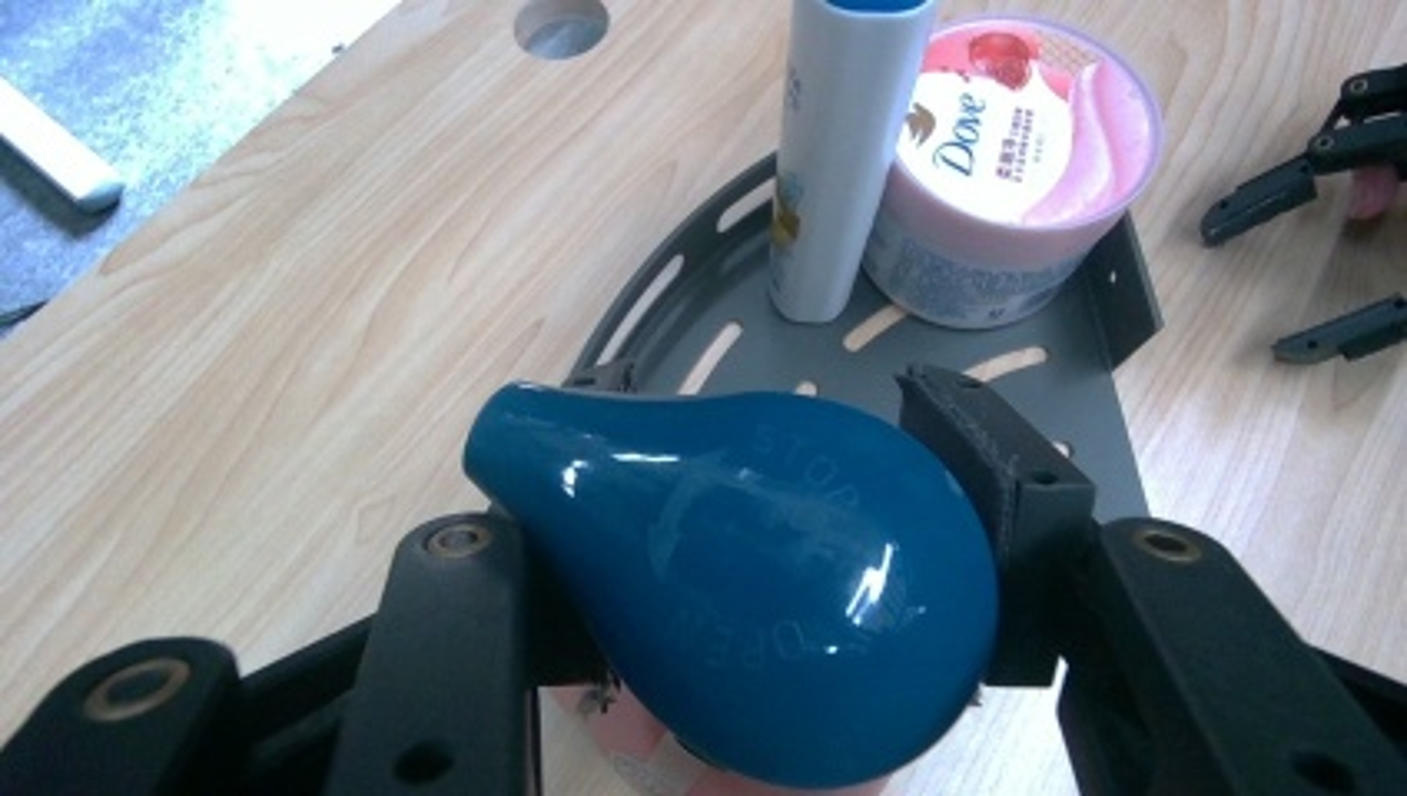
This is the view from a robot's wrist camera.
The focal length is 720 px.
Tell me the distance from the camera to the glossy blue teardrop cap @ x=754, y=529. [inches] Round it. Return JSON.
Answer: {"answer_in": 3}
3 inches: is the glossy blue teardrop cap @ x=754, y=529 wider than that? Return JSON.
Answer: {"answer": false}
Tell me the distance between the glossy blue teardrop cap @ x=754, y=529 and the pink Dove tub @ x=1033, y=127. [inches] Round it. Return JSON.
Answer: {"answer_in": 9}
